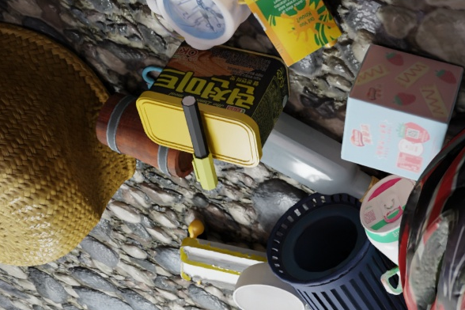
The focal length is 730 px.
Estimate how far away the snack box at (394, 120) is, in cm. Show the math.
Endpoints: (413, 54), (381, 170)
Actual size ≈ 11.7 cm
Size in the image = √((413 - 381)² + (170 - 54)²) = 120 px
Distance from the camera = focal length · actual size / size in the image = 730 · 11.7 / 120 = 71.2 cm
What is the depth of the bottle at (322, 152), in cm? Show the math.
Endpoints: (268, 136), (367, 189)
Actual size ≈ 12.9 cm
Size in the image = √((367 - 268)² + (189 - 136)²) = 112 px
Distance from the camera = focal length · actual size / size in the image = 730 · 12.9 / 112 = 84.1 cm
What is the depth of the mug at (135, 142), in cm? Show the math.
Endpoints: (108, 98), (184, 177)
Actual size ≈ 13.5 cm
Size in the image = √((184 - 108)² + (177 - 98)²) = 110 px
Distance from the camera = focal length · actual size / size in the image = 730 · 13.5 / 110 = 89.6 cm
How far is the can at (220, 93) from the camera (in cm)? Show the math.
Endpoints: (142, 92), (274, 125)
Actual size ≈ 14.3 cm
Size in the image = √((274 - 142)² + (125 - 92)²) = 136 px
Distance from the camera = focal length · actual size / size in the image = 730 · 14.3 / 136 = 76.8 cm
